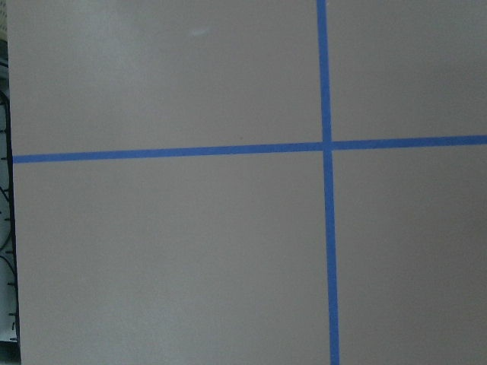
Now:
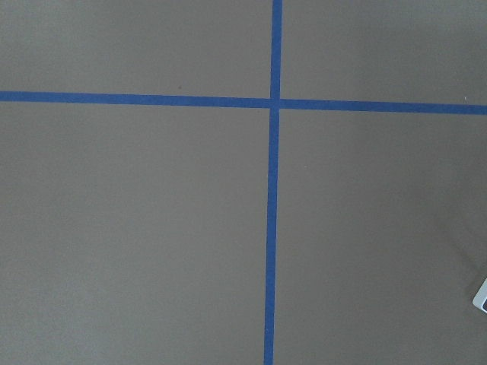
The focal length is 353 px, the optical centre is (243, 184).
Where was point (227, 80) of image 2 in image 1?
[282, 129]
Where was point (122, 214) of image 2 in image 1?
[198, 249]
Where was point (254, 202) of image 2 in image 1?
[313, 236]
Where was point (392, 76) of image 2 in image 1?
[441, 111]
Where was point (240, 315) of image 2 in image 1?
[305, 341]
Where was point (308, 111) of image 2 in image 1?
[359, 150]
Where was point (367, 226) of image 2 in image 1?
[426, 257]
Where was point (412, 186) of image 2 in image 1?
[471, 217]
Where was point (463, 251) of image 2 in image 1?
out of view
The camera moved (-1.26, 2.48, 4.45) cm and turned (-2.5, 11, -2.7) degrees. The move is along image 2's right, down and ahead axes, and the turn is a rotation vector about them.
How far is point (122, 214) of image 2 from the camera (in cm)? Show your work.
Same point in image 1: (198, 249)
Lens distortion: small
Without the rotation = (198, 249) rotated by (2.5, -11, 2.7) degrees = (124, 232)
Disparity in y = 232 - 214 = 18 px
Pixels from centre = 232 - 184 = 48 px
Depth = (focal length * move down - pixels from centre * move ahead) / disparity = (353 * 2.48 - 48 * 4.45) / 18 = (875.44 - 213.6) / 18 = 661.84 / 18 = 36.8 cm
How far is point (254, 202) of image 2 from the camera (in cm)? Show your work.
Same point in image 1: (313, 236)
Lens distortion: small
Without the rotation = (313, 236) rotated by (2.5, -11, 2.7) degrees = (242, 221)
Disparity in y = 221 - 202 = 19 px
Pixels from centre = 221 - 184 = 37 px
Depth = (focal length * move down - pixels from centre * move ahead) / disparity = (353 * 2.48 - 37 * 4.45) / 19 = (875.44 - 164.65) / 19 = 710.79 / 19 = 37.4 cm
